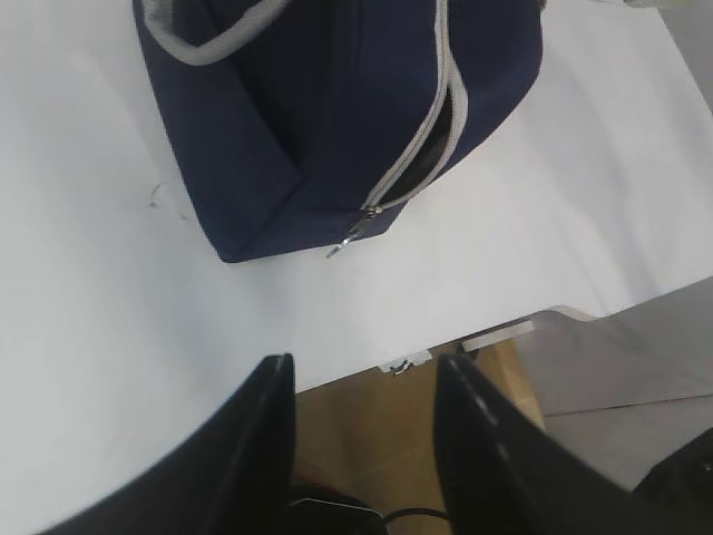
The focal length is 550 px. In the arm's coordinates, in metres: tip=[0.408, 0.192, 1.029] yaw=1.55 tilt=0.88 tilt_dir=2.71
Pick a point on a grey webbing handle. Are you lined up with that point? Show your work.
Grey webbing handle: pixel (226, 44)
Spot straight below the gripper: (175, 461)
Error right in the image ≈ -0.024 m (measured in the arm's xy plane; from this camera angle, the point appears right of the landing spot)
Error up in the image ≈ 0.197 m
Image right, in the arm's axes = (cos(yaw), sin(yaw)) = (cos(1.55), sin(1.55)) = (0.021, 1.000)
Image up, in the arm's axes = (-sin(yaw), cos(yaw)) = (-1.000, 0.021)
Move = error right · image right + error up · image up = -0.024 · (0.021, 1.000) + 0.197 · (-1.000, 0.021) = (-0.198, -0.020) m
Target = tip + move = (0.408, 0.192) + (-0.198, -0.020) = (0.210, 0.172) m
Length of the move = √((-0.198)² + (-0.020)²) = 0.199 m
Lined up (within 0.02 m)? 0.199 ≥ 0.02, so no
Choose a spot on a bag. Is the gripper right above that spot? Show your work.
Bag: pixel (313, 114)
Spot straight below the gripper: (175, 461)
Error right in the image ≈ 0.020 m
Error up in the image ≈ 0.156 m
Image right, in the arm's axes = (cos(yaw), sin(yaw)) = (cos(1.55), sin(1.55)) = (0.021, 1.000)
Image up, in the arm's axes = (-sin(yaw), cos(yaw)) = (-1.000, 0.021)
Move = error right · image right + error up · image up = 0.020 · (0.021, 1.000) + 0.156 · (-1.000, 0.021) = (-0.156, 0.023) m
Target = tip + move = (0.408, 0.192) + (-0.156, 0.023) = (0.252, 0.215) m
Length of the move = √((-0.156)² + 0.023²) = 0.158 m
Lined up (within 0.02 m)? 0.158 ≥ 0.02, so no
